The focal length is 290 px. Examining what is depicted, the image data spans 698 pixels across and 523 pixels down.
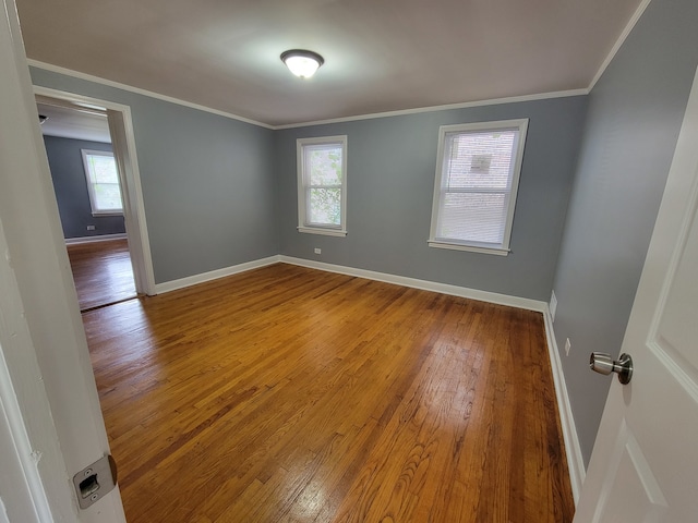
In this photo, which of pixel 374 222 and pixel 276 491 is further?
pixel 374 222

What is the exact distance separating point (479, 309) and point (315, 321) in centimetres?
190

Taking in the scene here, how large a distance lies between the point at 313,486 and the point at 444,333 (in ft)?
6.05

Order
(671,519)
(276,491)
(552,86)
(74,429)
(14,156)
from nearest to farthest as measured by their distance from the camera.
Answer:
(14,156)
(74,429)
(671,519)
(276,491)
(552,86)

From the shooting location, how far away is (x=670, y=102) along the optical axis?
1075mm

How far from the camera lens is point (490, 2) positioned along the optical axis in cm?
160

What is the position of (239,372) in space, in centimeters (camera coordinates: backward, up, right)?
(-215, -82, -82)

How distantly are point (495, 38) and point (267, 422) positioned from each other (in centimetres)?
288

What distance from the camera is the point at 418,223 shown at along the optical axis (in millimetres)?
3904

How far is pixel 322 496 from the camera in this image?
1302 mm

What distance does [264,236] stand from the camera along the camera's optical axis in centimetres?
502

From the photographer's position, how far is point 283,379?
6.82 feet

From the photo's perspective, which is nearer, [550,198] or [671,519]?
[671,519]

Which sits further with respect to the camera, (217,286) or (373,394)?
(217,286)

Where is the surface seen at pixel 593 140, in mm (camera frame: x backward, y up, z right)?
(-2182, 921, 1854)

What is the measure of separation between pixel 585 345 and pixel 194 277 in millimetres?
4235

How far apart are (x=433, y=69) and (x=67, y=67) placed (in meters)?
3.28

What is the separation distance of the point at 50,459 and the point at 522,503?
1.69 m

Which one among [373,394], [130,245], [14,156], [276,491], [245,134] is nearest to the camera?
[14,156]

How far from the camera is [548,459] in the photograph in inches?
59.0

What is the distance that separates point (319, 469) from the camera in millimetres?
1427

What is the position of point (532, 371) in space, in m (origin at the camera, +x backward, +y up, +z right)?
(-2.24, -0.85, 1.43)

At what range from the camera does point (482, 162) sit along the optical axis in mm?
3395
